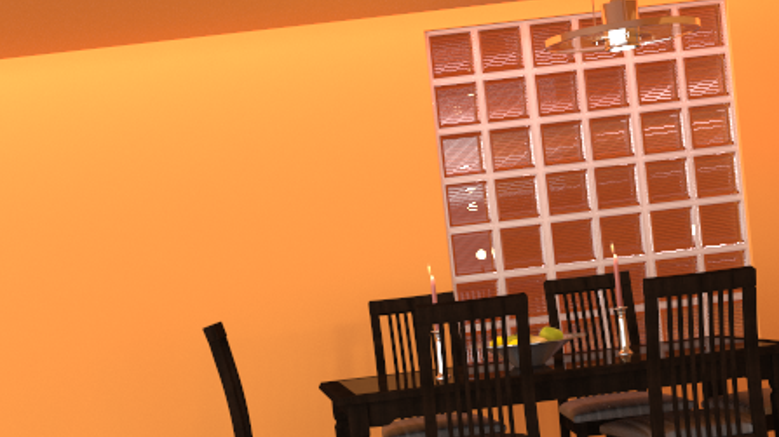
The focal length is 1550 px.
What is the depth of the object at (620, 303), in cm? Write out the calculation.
Edges: (615, 246), (626, 360)
Real span ≈ 33.1 cm
Apparent span = √((626 - 615)² + (360 - 246)²) = 115 px
Depth = focal length · real span / apparent span = 1550 · 33.1 / 115 = 446.1 cm
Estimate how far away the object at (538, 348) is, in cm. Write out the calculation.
Edges: (497, 352), (569, 337)
Real span ≈ 21.3 cm
Apparent span = √((569 - 497)² + (352 - 337)²) = 74 px
Depth = focal length · real span / apparent span = 1550 · 21.3 / 74 = 446.1 cm
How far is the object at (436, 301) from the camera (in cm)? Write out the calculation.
Edges: (429, 264), (436, 368)
Real span ≈ 29.1 cm
Apparent span = √((436 - 429)² + (368 - 264)²) = 104 px
Depth = focal length · real span / apparent span = 1550 · 29.1 / 104 = 433.7 cm
